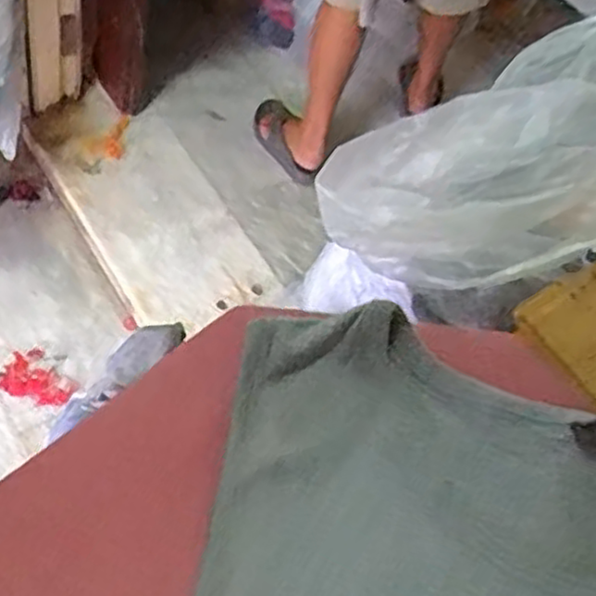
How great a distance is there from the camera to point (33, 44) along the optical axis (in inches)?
60.12

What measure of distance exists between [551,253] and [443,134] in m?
0.231

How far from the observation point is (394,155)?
42.01 inches

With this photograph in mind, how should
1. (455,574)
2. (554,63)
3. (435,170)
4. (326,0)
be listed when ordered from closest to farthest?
(455,574), (435,170), (554,63), (326,0)

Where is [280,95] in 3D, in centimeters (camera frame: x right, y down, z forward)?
(-4.7, -45.6, 180.0)

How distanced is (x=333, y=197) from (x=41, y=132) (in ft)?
2.806

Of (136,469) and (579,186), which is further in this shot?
(579,186)

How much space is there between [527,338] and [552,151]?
259mm

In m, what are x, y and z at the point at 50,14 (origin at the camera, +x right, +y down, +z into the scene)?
(-0.492, -0.553, 1.507)

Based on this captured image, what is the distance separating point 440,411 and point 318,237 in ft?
3.817

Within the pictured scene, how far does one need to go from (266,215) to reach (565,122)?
666mm

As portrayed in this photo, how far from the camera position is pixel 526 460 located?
43.6cm

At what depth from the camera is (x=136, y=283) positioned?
144.8 cm

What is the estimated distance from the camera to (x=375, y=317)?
444mm

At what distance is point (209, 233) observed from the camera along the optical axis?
1591 millimetres

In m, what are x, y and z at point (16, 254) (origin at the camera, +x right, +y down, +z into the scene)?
(-0.579, -0.092, 1.486)

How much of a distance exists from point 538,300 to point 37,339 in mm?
879

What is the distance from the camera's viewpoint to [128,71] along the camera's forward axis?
164.2 centimetres

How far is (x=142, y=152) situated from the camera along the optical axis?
1618 millimetres

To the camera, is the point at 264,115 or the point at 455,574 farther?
the point at 264,115

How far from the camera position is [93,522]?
38.1 centimetres

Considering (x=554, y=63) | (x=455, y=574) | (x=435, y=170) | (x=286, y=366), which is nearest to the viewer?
(x=455, y=574)

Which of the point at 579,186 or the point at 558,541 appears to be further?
the point at 579,186
